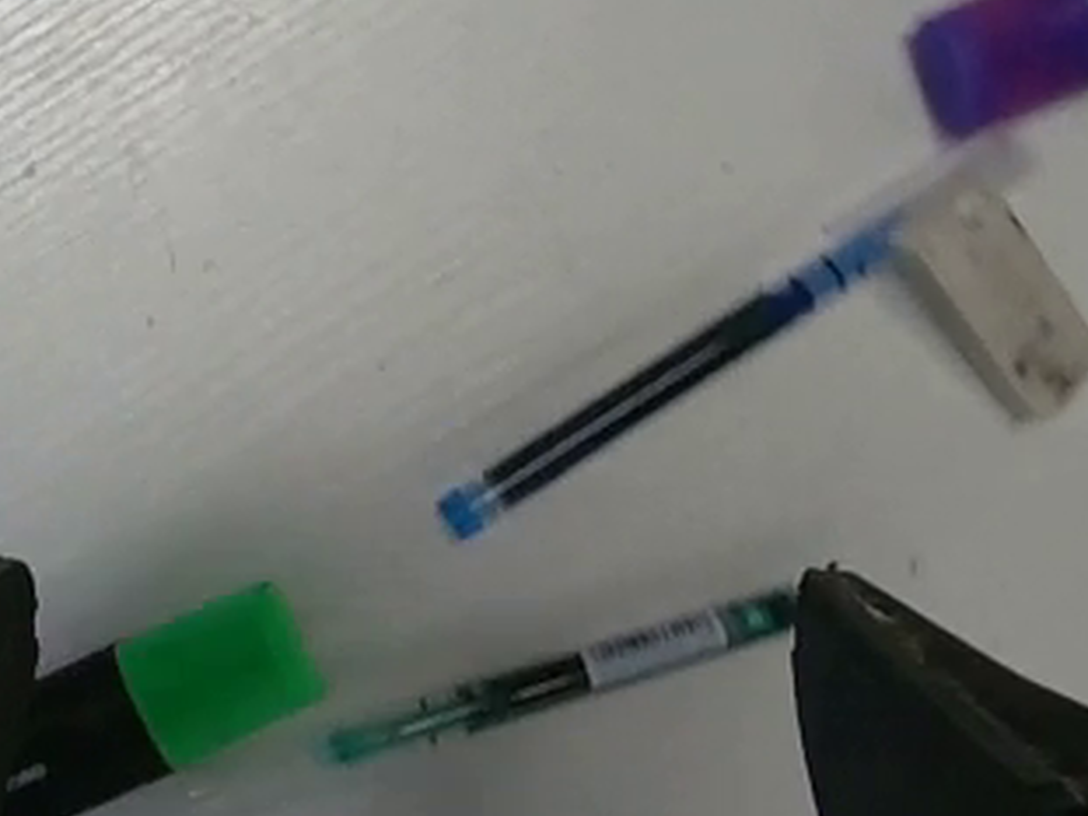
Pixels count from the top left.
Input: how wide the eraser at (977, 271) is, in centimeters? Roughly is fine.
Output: Just about 2 centimeters.
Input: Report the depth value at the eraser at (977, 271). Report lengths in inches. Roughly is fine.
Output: Maybe 11 inches.
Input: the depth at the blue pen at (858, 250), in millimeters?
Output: About 277 millimeters.
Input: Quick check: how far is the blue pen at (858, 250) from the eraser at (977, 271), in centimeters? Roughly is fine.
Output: About 2 centimeters apart.
